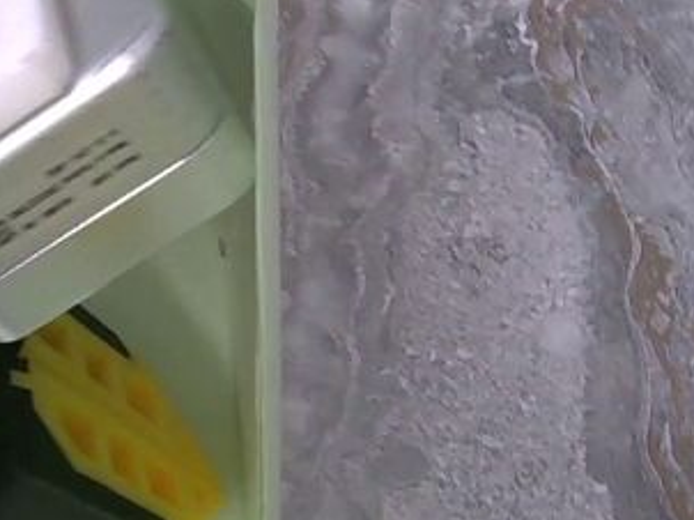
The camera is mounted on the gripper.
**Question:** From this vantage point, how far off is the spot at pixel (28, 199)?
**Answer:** About 9.4 cm from the camera.

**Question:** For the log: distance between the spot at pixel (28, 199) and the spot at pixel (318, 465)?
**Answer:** Best guess: 13.3 cm.

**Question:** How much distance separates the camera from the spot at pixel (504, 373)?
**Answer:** I'd say 23.0 cm.

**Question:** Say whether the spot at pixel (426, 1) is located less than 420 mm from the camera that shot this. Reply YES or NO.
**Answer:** YES

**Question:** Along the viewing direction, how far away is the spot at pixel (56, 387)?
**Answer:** Maybe 14.7 cm.

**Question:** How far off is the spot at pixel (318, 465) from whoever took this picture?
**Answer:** 21.2 cm.

